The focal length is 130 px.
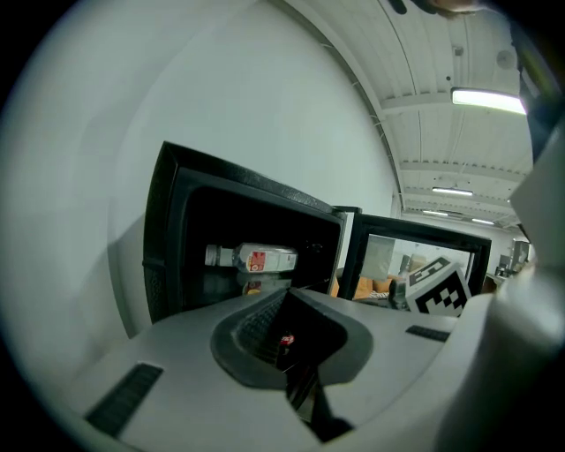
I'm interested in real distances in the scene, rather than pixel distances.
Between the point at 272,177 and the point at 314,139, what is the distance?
16.16 inches

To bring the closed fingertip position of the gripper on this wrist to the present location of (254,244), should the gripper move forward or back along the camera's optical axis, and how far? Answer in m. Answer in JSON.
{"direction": "forward", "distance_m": 0.180}

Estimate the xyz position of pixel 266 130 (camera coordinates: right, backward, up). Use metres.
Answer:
(-0.078, -0.509, 0.411)

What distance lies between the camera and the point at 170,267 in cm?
10.2

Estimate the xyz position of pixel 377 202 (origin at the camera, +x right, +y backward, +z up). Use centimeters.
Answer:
(139.7, -173.8, 31.8)

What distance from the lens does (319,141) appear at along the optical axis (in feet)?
2.433

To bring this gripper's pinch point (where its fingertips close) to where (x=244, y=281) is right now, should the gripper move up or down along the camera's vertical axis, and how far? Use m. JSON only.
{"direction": "down", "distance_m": 0.066}

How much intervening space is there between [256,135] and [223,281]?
540 millimetres

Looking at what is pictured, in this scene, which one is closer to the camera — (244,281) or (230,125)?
(244,281)

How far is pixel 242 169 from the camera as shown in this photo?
0.141 m

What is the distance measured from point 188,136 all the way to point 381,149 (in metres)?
2.636

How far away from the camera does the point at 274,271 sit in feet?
0.941

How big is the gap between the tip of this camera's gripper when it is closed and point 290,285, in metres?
0.217

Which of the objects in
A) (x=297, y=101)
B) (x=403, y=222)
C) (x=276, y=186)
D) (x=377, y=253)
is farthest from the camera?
(x=297, y=101)

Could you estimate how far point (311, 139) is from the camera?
27.39 inches

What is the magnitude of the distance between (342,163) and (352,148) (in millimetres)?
304

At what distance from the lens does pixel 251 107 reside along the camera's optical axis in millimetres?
443

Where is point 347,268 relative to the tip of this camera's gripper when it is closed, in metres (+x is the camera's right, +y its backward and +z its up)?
(0.141, -0.176, -0.052)

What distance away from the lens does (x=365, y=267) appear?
0.965ft

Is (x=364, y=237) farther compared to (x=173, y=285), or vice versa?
(x=364, y=237)

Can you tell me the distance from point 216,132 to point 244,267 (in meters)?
0.460

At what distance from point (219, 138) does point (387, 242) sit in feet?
1.994

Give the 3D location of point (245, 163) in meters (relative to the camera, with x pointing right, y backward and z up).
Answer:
(-0.148, -0.481, 0.234)

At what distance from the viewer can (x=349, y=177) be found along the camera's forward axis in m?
1.050

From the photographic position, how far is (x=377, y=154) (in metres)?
1.616

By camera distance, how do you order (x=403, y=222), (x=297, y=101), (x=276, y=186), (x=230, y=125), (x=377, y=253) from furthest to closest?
(x=297, y=101) → (x=230, y=125) → (x=377, y=253) → (x=403, y=222) → (x=276, y=186)

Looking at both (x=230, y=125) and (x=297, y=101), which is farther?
(x=297, y=101)
